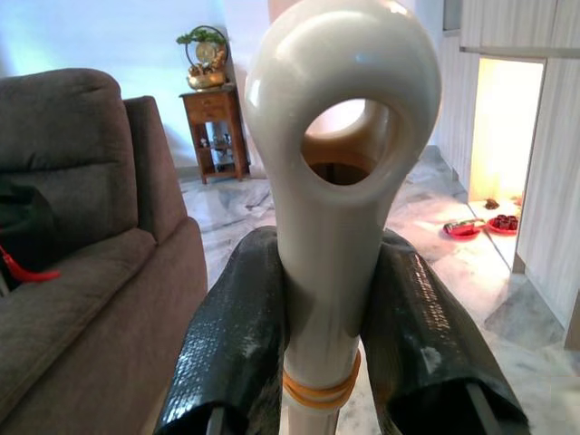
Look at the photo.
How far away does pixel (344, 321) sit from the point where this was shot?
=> Around 0.083 m
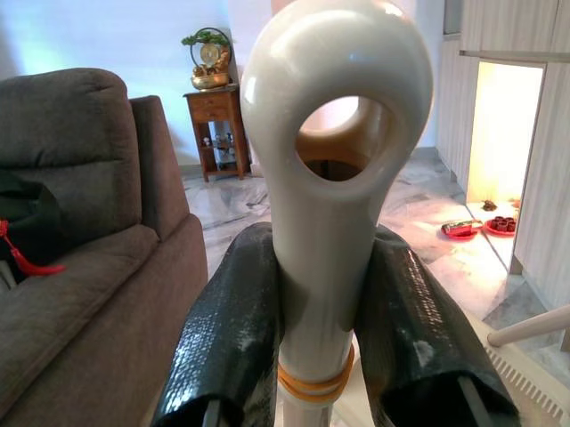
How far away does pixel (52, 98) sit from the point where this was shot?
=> Around 0.842 m
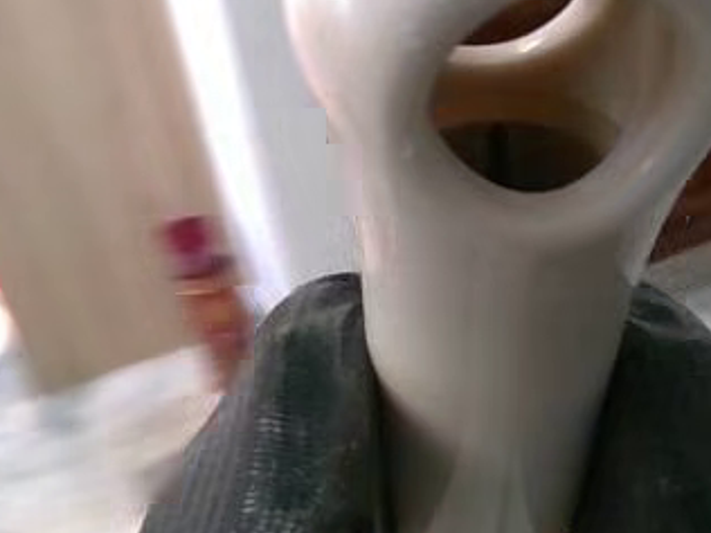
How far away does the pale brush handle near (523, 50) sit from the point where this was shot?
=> Around 0.069 m
